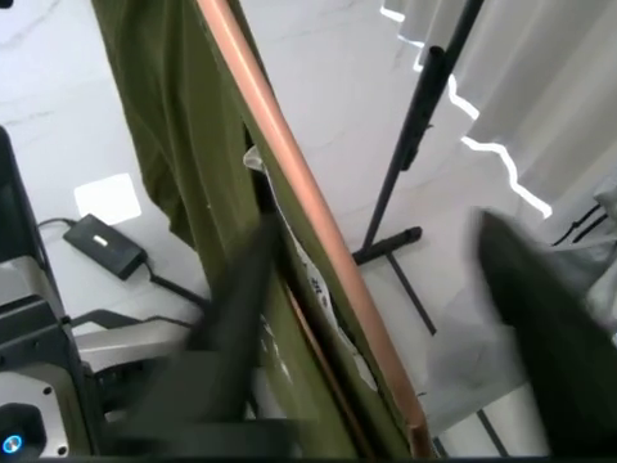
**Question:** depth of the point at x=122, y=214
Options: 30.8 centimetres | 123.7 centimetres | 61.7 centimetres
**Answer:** 123.7 centimetres

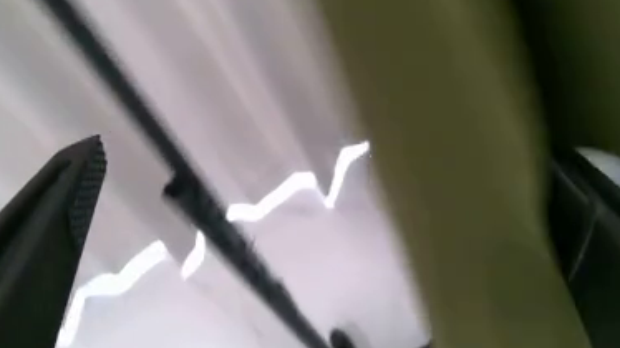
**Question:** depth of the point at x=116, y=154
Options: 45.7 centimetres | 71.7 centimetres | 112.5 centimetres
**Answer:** 112.5 centimetres

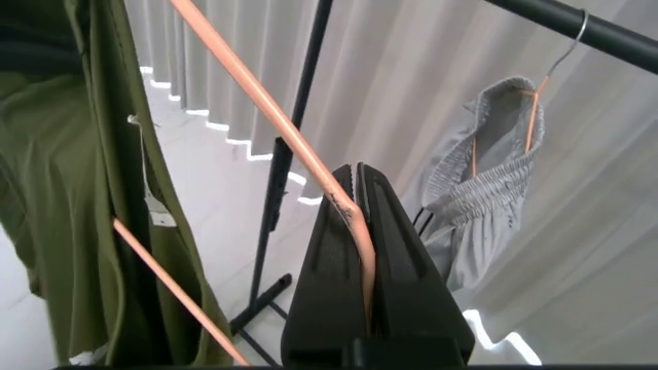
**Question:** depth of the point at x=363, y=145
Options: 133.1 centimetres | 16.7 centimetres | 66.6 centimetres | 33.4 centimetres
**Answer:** 133.1 centimetres

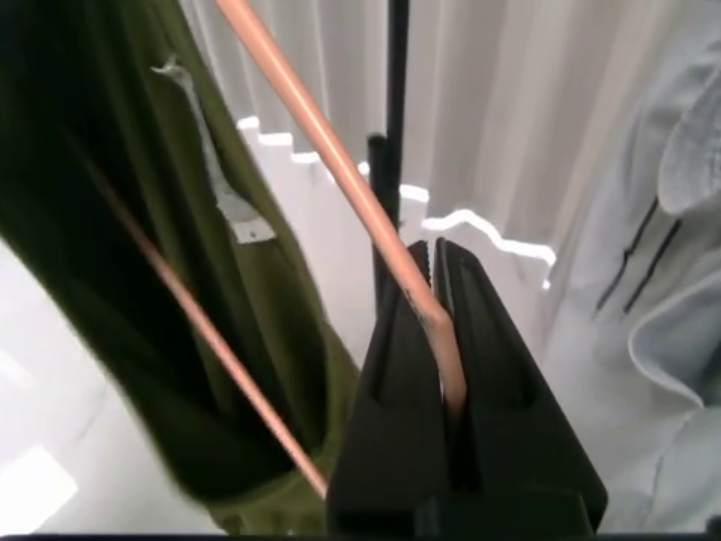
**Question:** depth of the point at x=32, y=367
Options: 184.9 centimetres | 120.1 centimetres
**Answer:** 120.1 centimetres

